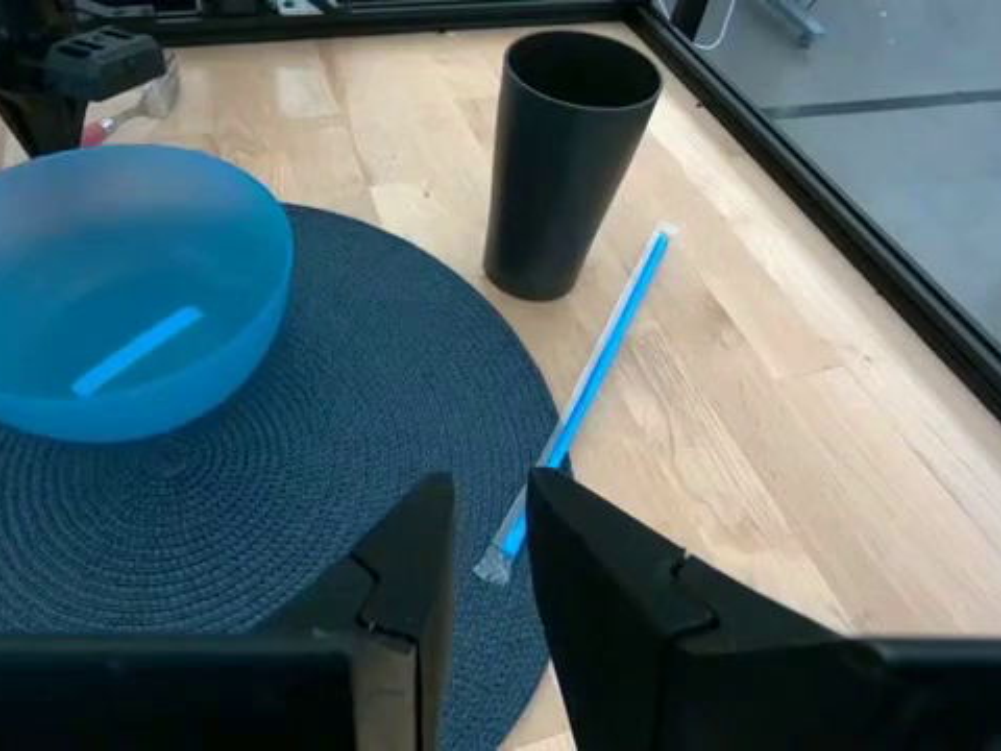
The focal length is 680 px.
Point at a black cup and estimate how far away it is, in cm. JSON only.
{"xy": [547, 197], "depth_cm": 34.2}
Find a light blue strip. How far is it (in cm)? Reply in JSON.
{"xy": [184, 316], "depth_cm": 37.0}
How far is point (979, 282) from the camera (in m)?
1.75
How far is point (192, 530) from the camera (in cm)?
29.5
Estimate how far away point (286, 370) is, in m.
0.35
